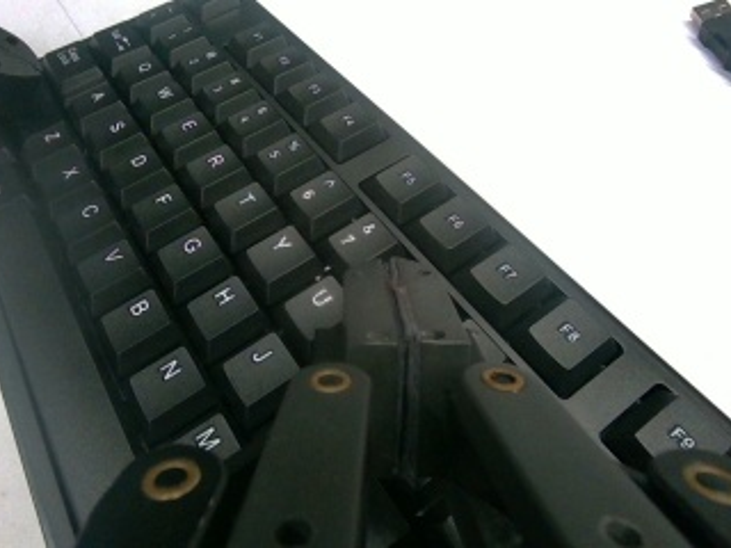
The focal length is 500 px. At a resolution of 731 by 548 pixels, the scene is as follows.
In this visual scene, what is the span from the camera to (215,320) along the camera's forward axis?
0.379 ft

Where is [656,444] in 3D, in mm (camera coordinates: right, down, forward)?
(56, 33, 99)

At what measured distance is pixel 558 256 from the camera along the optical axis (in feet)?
0.492

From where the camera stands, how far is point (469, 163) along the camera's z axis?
0.555 ft

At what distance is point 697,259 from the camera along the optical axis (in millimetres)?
150

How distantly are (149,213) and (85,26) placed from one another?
14.0 centimetres

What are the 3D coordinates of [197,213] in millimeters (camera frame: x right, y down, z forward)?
(-48, -17, 138)

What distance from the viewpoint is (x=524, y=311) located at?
117 millimetres

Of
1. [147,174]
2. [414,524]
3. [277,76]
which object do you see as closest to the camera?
[414,524]

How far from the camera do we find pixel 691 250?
0.151m

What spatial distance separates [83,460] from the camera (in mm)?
102

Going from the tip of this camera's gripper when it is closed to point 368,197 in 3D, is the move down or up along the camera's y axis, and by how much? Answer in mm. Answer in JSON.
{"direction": "up", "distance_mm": 28}

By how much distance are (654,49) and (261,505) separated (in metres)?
0.228

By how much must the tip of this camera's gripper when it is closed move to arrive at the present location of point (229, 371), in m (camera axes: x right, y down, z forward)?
(-0.033, 0.015, -0.004)

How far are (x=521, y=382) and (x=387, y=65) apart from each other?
160 mm

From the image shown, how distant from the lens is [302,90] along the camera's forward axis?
0.156 metres

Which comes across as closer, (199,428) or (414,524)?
(414,524)

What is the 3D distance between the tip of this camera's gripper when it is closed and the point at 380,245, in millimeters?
18

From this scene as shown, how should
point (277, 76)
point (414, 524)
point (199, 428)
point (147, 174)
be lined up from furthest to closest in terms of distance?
point (277, 76) > point (147, 174) > point (199, 428) > point (414, 524)

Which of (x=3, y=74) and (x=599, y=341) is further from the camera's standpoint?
(x=3, y=74)

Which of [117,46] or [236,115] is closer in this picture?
[236,115]

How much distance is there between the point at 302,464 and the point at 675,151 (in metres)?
0.174

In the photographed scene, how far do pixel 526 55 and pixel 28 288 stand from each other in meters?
0.192

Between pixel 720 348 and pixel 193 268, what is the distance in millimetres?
139

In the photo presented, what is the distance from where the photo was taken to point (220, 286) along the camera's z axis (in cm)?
12.0

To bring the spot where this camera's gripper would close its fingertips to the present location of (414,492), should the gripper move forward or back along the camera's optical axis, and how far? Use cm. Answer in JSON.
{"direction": "back", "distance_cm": 3.3}

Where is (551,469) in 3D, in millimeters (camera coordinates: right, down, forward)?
(20, 21, 54)
